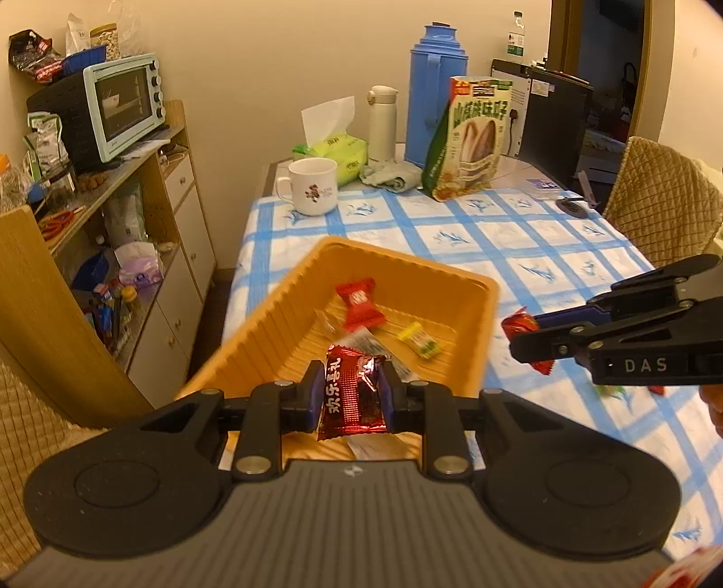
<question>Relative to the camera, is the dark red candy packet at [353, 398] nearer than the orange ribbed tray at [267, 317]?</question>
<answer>yes</answer>
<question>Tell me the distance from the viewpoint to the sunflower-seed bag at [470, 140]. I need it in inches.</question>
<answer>22.1 in from the camera.</answer>
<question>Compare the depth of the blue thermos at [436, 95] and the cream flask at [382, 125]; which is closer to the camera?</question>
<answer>Should be the blue thermos.</answer>
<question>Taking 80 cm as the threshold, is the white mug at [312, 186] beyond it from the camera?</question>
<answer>no</answer>
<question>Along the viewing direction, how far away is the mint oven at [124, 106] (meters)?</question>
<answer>Around 0.773 m.</answer>
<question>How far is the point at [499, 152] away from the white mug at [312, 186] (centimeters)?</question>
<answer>Around 41.2 cm, point to point.</answer>
